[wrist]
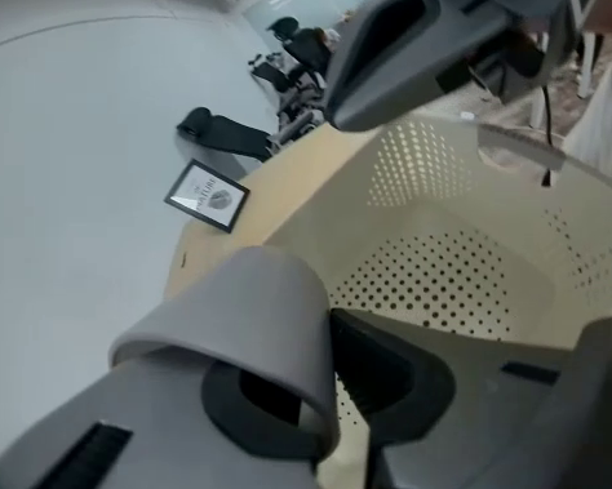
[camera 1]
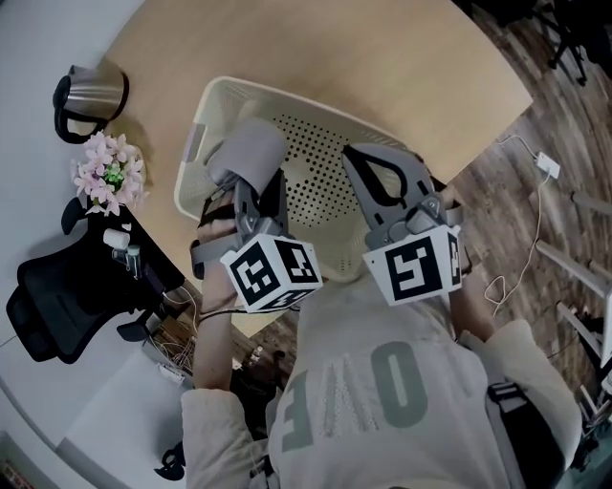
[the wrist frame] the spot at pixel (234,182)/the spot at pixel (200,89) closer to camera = spot at pixel (234,182)
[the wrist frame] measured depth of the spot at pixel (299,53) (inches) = 46.9
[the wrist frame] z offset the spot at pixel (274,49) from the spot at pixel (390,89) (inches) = 147.2
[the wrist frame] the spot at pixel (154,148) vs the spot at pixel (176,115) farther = spot at pixel (176,115)
